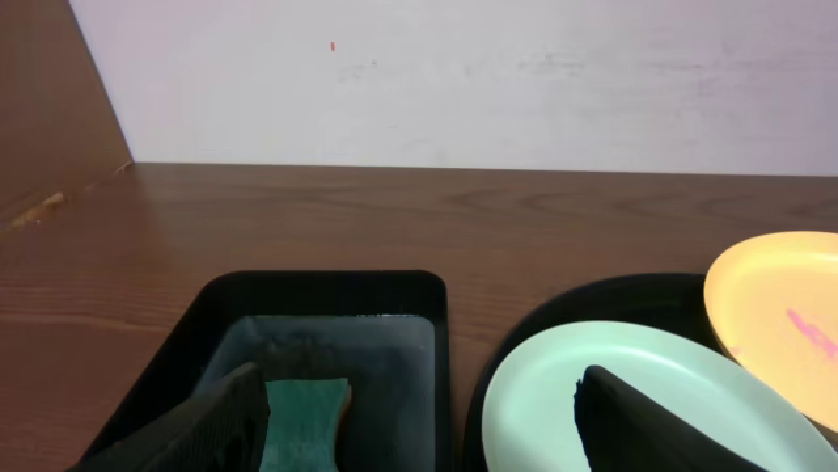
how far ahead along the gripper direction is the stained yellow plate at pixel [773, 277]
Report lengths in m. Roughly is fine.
0.22
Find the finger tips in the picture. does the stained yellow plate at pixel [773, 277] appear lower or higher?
higher
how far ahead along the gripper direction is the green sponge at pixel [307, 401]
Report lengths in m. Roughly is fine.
0.11
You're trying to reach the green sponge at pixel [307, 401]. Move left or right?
left
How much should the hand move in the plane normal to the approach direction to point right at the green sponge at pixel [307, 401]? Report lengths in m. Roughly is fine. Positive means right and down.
(-0.07, 0.13)
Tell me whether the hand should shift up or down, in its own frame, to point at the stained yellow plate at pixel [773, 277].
down
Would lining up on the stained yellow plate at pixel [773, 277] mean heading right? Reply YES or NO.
YES
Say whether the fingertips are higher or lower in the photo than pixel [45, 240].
lower
